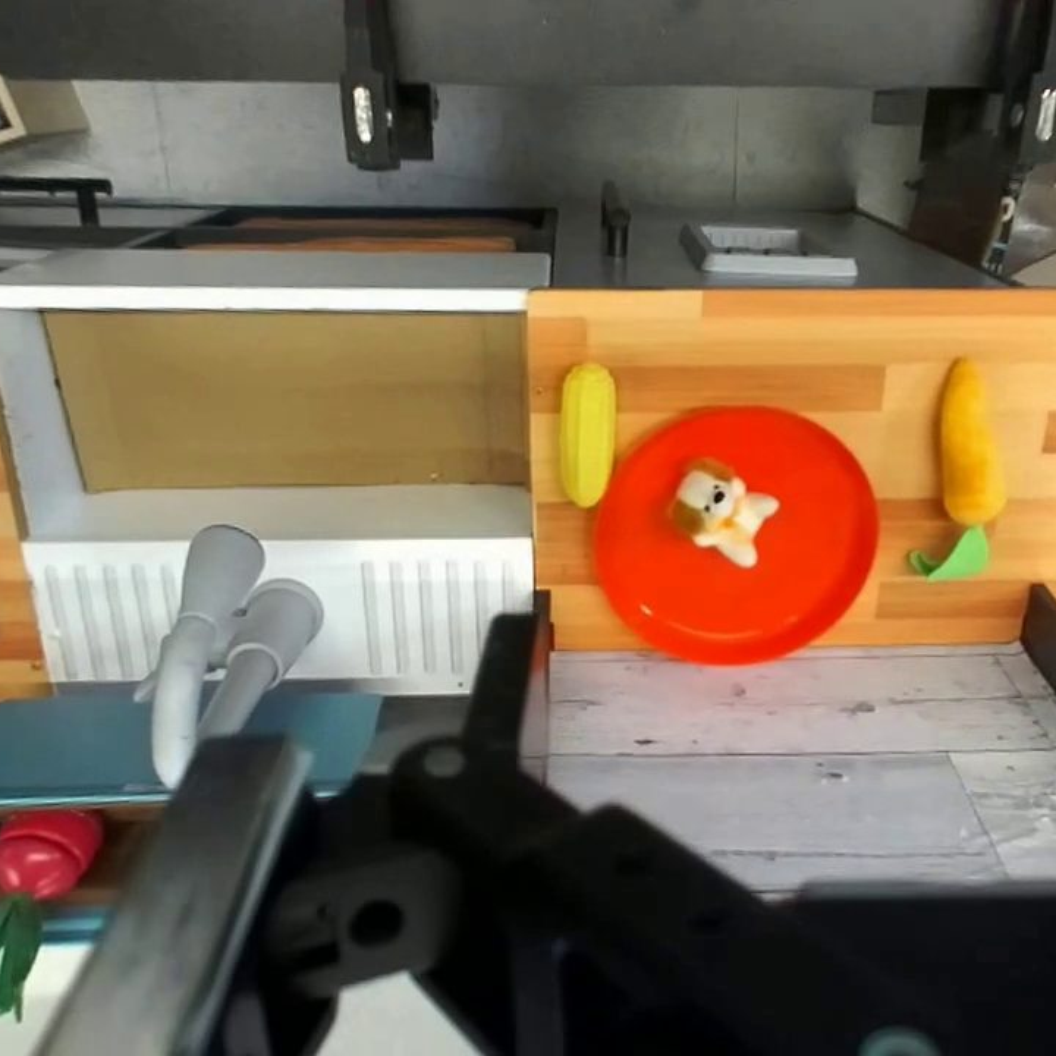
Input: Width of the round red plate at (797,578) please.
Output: 17.7 centimeters or so.
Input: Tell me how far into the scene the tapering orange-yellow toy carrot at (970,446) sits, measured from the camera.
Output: Estimated at 63.8 centimeters.
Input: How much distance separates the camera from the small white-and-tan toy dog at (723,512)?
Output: About 62.3 centimeters from the camera.
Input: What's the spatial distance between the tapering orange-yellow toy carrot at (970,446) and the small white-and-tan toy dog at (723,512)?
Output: About 15.3 centimeters apart.
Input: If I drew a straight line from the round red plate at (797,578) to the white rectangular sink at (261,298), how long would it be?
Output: Approximately 37.3 centimeters.
